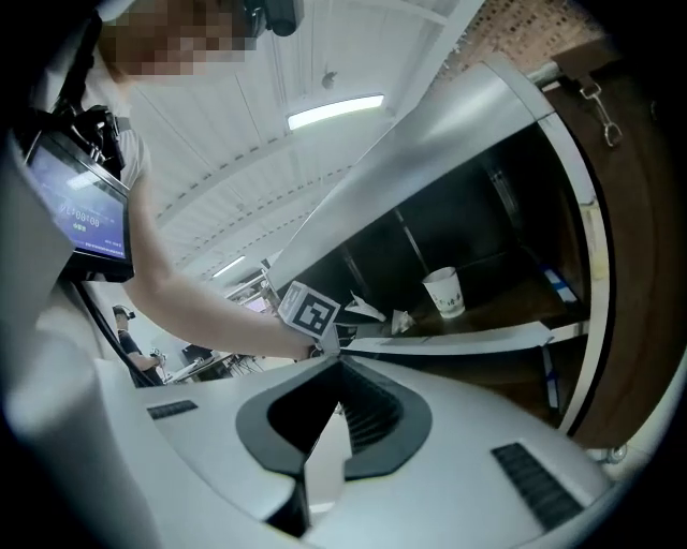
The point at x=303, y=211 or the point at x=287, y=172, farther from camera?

Probably the point at x=303, y=211.

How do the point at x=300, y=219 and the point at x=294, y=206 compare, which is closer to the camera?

The point at x=294, y=206, it seems.

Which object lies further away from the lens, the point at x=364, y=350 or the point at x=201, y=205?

The point at x=201, y=205 is the more distant one.

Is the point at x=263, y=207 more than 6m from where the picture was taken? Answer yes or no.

no

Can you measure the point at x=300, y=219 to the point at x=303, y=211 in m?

That's roughly 0.25m.

